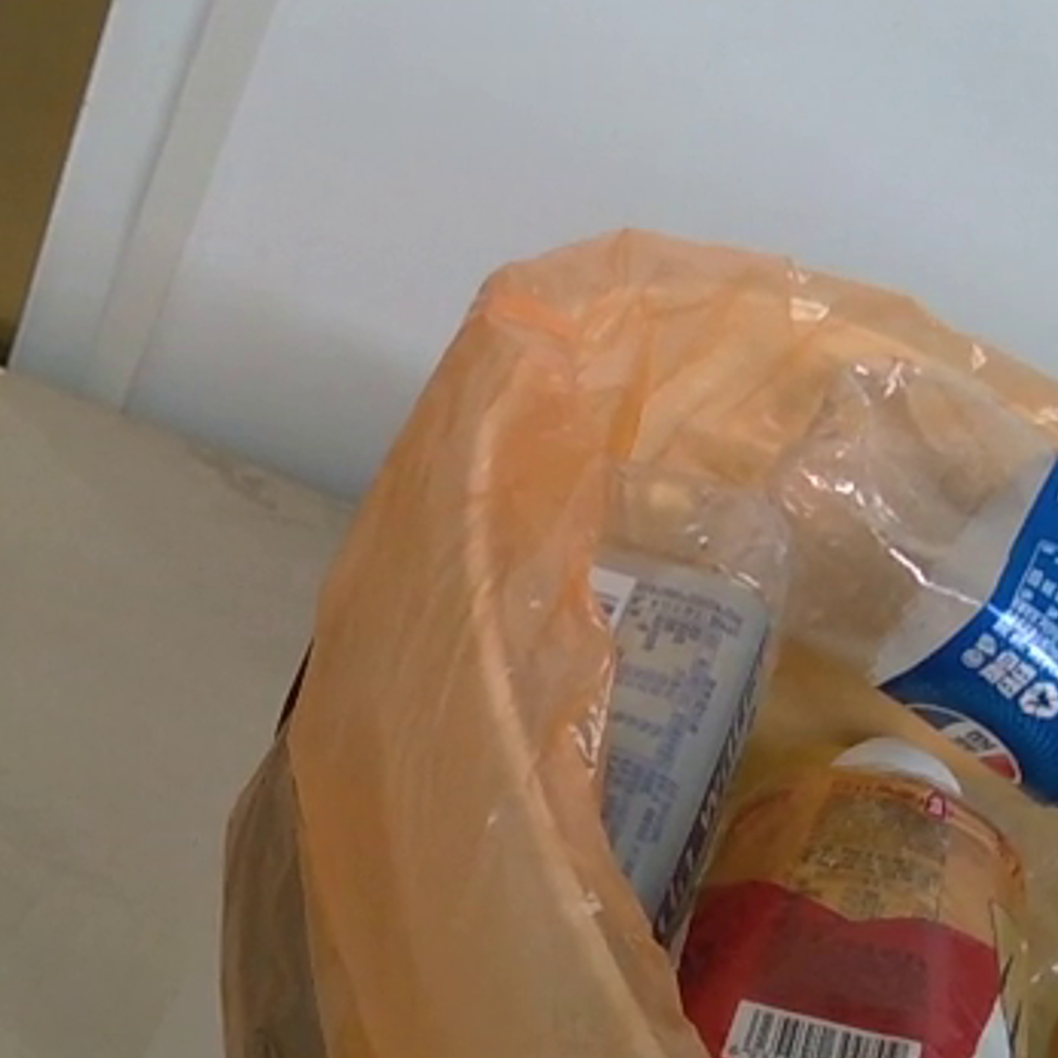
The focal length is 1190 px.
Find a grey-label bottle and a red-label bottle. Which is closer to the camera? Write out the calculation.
Grey-label bottle: at (684, 730), depth ~ 20.0 cm
Red-label bottle: at (867, 958), depth ~ 17.7 cm
Depths: 17.7 < 20.0
Closer: red-label bottle
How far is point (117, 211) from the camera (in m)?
0.570
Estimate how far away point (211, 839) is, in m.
0.461
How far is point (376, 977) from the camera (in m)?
0.126
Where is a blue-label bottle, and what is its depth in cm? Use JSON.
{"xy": [1035, 638], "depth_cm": 22.0}
